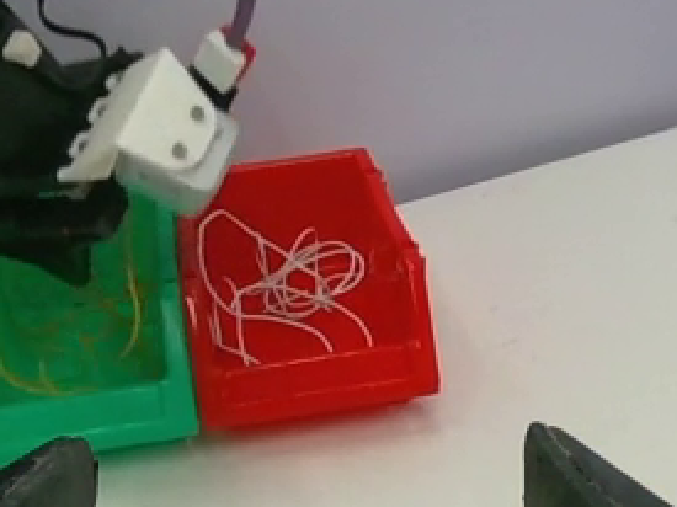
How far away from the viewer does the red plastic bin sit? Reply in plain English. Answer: The red plastic bin has a depth from the camera of 56.1 centimeters.
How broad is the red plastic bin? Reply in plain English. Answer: In reality, the red plastic bin is 11.9 centimeters wide.
